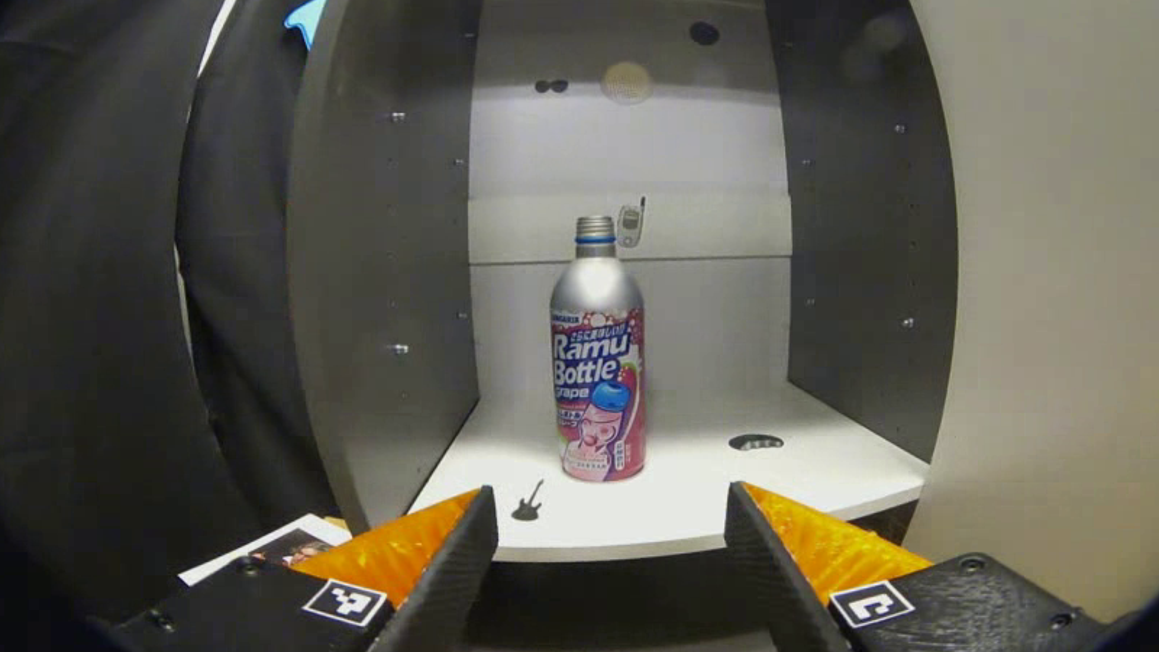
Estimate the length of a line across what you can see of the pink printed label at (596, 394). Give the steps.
Physical size ≈ 5.7 cm
Endpoints: (555, 396), (643, 393)
Size in the image = √((643 − 555)² + (396 − 393)²) = 88 px
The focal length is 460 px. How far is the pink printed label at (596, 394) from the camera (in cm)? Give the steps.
Distance from the camera = focal length × physical size ÷ size in the image = 460 × 5.7 ÷ 88 = 29.8 cm
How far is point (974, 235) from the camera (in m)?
0.221
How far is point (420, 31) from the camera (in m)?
0.276
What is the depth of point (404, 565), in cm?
8.6
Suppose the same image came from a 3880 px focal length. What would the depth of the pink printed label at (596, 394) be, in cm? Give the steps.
Distance from the camera = focal length × physical size ÷ size in the image = 3880 × 5.7 ÷ 88 = 251.3 cm
